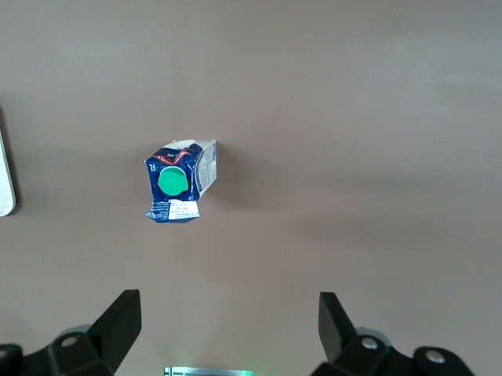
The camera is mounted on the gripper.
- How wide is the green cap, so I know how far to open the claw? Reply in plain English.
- About 35 millimetres, judging by the image.
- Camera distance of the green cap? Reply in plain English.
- I'd say 349 millimetres.
